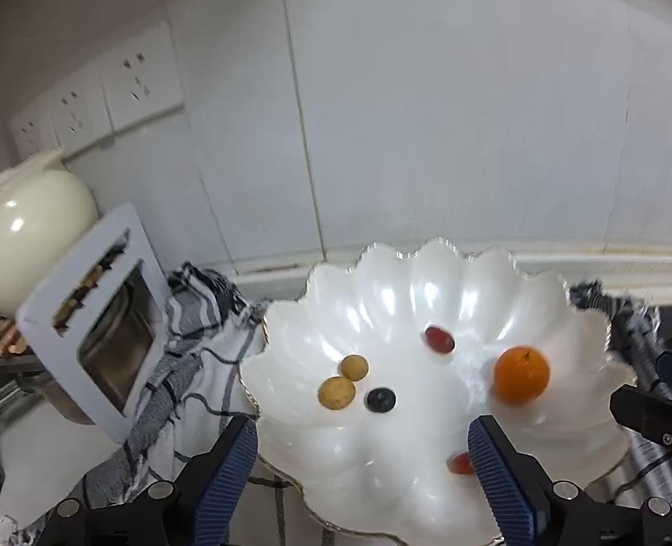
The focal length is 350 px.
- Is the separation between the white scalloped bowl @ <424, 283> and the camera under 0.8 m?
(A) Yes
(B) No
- (A) Yes
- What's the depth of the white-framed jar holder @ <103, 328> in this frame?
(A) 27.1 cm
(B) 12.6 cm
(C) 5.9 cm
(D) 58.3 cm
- (A) 27.1 cm
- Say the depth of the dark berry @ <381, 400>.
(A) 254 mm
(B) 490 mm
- (A) 254 mm
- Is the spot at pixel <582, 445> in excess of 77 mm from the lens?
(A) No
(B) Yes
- (B) Yes
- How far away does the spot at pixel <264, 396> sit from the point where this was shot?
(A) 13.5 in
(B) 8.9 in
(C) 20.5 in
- (B) 8.9 in
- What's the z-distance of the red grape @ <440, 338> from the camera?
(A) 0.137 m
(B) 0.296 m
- (B) 0.296 m
